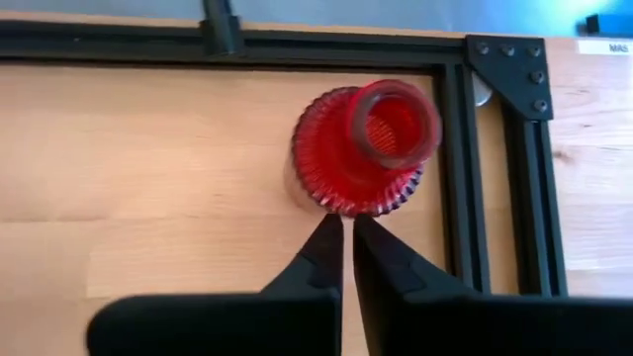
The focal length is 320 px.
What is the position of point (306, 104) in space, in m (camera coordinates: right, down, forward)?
(-0.006, -0.050, 0.222)

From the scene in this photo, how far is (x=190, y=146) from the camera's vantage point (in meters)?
0.211

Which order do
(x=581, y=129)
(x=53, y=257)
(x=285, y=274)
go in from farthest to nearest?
(x=581, y=129), (x=53, y=257), (x=285, y=274)

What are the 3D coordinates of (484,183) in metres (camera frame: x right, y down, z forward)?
(0.119, 0.004, 0.224)

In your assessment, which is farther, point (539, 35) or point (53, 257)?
point (539, 35)

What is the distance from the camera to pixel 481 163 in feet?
0.741

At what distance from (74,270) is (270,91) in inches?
6.57

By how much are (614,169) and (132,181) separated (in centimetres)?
33.7

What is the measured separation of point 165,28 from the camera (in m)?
0.204

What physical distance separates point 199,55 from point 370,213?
16.0 cm

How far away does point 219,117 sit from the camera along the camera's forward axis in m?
0.216

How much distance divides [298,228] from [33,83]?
0.195 metres

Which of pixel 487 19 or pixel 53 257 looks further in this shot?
pixel 487 19

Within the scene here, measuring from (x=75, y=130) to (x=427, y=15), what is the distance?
10.23 inches

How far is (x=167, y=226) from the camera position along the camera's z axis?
8.03 inches

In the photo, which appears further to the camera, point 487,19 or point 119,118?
point 487,19

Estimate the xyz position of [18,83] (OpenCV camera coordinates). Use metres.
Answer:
(-0.190, -0.060, 0.204)

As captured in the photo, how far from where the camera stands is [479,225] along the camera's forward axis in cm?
20.8

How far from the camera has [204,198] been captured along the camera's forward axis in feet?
0.685

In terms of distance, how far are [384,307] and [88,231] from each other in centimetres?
20.1

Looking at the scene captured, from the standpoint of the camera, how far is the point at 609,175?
230 mm

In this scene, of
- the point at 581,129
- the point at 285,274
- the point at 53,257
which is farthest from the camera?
the point at 581,129

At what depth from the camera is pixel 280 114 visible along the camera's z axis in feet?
0.723
